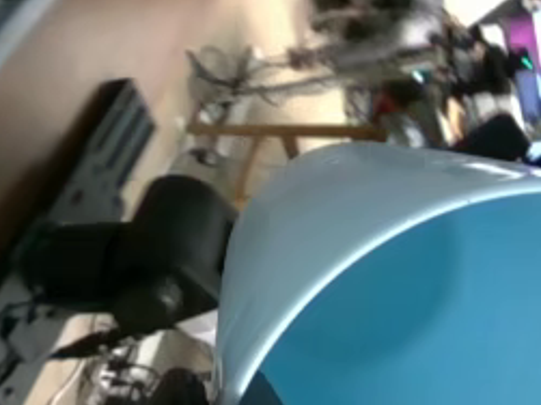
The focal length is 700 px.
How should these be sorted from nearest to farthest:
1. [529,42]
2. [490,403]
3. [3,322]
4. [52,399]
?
1. [490,403]
2. [3,322]
3. [52,399]
4. [529,42]

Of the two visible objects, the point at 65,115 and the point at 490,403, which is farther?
the point at 65,115

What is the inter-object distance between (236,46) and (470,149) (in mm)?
2776

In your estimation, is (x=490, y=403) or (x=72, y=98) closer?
(x=490, y=403)

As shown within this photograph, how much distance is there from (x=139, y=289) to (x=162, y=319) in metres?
0.029

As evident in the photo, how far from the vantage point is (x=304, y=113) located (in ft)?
10.620

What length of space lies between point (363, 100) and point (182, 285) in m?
2.942

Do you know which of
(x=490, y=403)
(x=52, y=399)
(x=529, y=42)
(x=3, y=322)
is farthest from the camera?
(x=529, y=42)

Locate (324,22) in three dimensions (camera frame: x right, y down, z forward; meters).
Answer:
(0.250, -0.856, 3.313)

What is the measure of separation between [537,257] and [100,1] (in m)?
0.554

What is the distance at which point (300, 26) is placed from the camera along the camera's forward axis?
3555 mm

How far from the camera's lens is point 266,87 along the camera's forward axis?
2949 millimetres

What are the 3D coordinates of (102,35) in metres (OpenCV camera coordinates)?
(-0.153, -0.151, 0.616)

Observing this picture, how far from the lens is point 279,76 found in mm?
3152

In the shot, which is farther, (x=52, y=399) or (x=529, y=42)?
(x=529, y=42)

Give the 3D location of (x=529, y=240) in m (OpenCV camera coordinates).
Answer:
(0.048, 0.007, 0.137)

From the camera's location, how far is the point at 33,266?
0.469m

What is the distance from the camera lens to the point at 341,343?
160 mm

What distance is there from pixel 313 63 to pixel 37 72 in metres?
2.763

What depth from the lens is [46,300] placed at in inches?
18.77

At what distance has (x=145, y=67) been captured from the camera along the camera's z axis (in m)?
0.681

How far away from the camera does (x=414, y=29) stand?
310.1 centimetres

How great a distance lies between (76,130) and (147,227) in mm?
194
